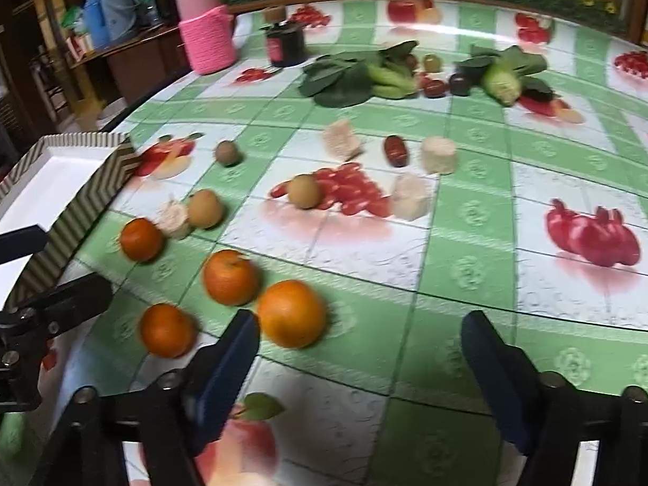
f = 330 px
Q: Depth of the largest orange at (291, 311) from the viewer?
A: 141mm
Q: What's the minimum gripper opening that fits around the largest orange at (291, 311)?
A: 33mm
